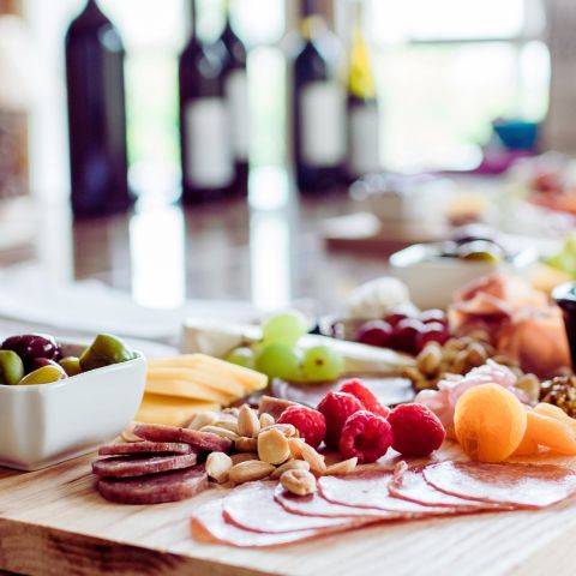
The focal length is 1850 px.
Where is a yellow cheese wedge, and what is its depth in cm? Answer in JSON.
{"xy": [186, 390], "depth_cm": 88.4}
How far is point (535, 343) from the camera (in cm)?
99.3
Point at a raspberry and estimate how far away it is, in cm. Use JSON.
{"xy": [415, 430], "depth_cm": 83.4}
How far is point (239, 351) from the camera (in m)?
0.981
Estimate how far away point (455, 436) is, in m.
0.865
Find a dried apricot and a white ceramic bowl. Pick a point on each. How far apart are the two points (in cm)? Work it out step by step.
Dried apricot: pixel (490, 423), depth ≈ 82.4 cm
White ceramic bowl: pixel (448, 273), depth ≈ 118.8 cm
Difference in the image plane ≈ 7.1 cm
Depth difference = 118.8 - 82.4 = 36.4 cm
Total distance = √(difference in the image plane² + depth difference²) = √(7.1² + 36.4²) = 37.1 cm
